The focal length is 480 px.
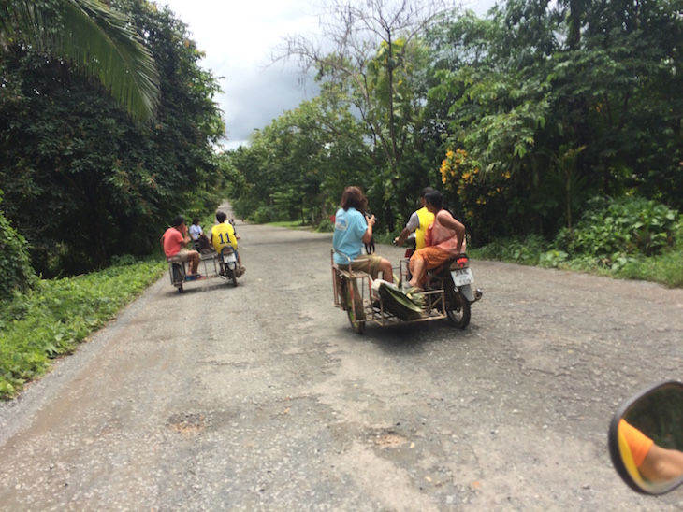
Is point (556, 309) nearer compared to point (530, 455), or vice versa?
point (530, 455)

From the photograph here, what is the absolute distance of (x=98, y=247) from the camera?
17.1 metres

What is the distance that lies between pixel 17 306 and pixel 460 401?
6877mm

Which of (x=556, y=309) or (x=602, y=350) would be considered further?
(x=556, y=309)

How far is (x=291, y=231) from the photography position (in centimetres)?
3906

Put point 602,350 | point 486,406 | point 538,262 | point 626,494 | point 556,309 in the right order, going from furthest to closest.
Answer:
point 538,262, point 556,309, point 602,350, point 486,406, point 626,494

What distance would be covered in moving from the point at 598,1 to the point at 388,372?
10.9 meters

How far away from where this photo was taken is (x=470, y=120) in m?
14.6

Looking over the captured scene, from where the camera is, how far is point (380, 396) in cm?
398

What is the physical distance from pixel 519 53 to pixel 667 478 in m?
12.7

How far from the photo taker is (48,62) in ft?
45.9

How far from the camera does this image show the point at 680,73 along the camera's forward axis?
10.7m

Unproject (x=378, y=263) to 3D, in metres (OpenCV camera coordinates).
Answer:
(0.45, 0.09, 5.95)

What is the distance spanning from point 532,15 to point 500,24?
1785mm

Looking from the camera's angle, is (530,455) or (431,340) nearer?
(530,455)

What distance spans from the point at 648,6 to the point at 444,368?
10.5 meters

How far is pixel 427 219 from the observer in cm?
609

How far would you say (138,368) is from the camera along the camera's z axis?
17.0 feet

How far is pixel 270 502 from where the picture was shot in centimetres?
267

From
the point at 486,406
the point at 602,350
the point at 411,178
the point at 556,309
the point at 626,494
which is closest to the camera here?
the point at 626,494

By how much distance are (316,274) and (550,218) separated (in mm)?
5917

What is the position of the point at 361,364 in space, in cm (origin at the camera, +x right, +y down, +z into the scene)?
(20, 108, 480)

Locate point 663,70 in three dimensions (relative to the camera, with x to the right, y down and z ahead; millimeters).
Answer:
(7019, -4044, 10539)
